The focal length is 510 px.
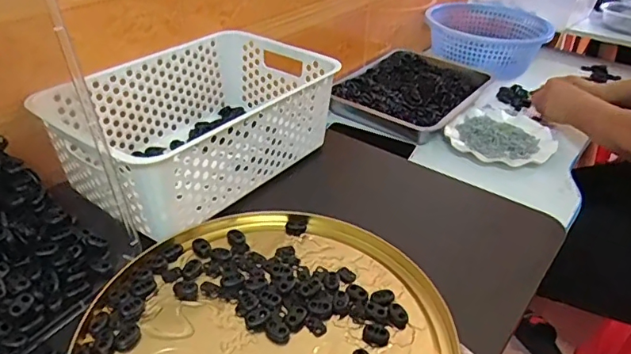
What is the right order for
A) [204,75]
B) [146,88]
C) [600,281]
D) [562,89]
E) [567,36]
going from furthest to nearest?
[567,36], [562,89], [600,281], [204,75], [146,88]

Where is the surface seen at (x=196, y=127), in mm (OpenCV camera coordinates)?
(-168, -71, 732)

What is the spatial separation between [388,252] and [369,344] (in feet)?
0.348

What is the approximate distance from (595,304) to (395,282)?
54.0 cm

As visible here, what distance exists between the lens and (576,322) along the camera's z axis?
1.341 m

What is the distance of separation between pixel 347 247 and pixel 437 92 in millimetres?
604

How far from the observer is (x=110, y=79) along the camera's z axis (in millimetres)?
610

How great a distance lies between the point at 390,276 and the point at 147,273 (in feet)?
0.733

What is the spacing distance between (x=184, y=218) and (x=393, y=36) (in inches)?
36.43

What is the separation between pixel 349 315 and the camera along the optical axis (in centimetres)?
44.1

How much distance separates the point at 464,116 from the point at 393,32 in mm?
417

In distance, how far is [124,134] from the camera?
25.30 inches

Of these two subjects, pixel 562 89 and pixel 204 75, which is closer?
pixel 204 75

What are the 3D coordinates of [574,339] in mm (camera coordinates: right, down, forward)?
(700, 439, 1384)

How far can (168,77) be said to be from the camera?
2.214 ft

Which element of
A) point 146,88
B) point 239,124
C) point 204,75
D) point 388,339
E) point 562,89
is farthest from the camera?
point 562,89

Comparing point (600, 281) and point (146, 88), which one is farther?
point (600, 281)

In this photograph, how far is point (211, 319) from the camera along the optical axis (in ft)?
1.428

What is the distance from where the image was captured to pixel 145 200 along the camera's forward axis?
0.490 m

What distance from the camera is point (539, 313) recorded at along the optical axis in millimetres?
1364

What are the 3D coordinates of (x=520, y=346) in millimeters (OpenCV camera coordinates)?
(509, 421, 1274)

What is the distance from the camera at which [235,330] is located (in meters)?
0.427

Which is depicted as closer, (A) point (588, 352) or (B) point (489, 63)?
(B) point (489, 63)
